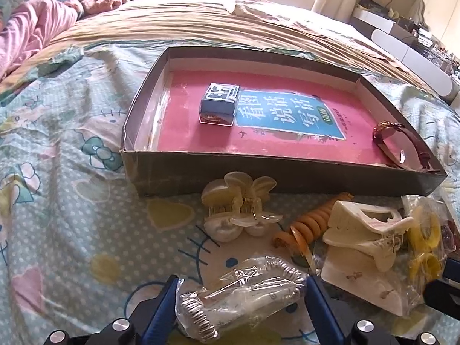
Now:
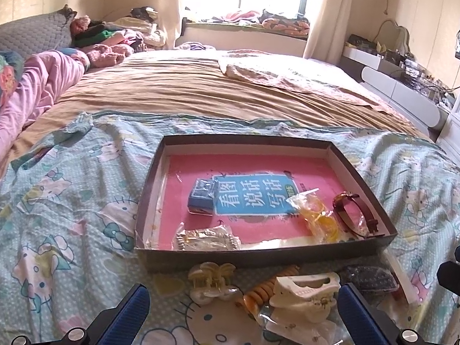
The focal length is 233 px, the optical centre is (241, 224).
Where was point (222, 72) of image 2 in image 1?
[229, 12]
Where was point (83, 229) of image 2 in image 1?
[56, 150]
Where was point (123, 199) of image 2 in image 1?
[111, 112]
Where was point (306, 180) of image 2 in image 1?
[338, 107]
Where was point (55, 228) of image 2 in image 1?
[25, 156]
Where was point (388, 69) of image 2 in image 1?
[401, 34]
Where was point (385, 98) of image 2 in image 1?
[395, 61]
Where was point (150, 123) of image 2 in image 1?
[150, 47]
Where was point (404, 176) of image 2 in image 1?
[433, 126]
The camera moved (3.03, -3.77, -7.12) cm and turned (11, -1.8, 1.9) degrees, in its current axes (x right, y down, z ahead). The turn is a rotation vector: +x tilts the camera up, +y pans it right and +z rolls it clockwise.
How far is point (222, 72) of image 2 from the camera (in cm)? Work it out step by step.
Match in image 1: (229, 12)
Lens distortion: too large to triangulate
Estimated depth ≈ 80.9 cm
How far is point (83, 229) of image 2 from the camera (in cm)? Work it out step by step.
Match in image 1: (56, 150)
Lens distortion: too large to triangulate
Estimated depth ≈ 24.4 cm
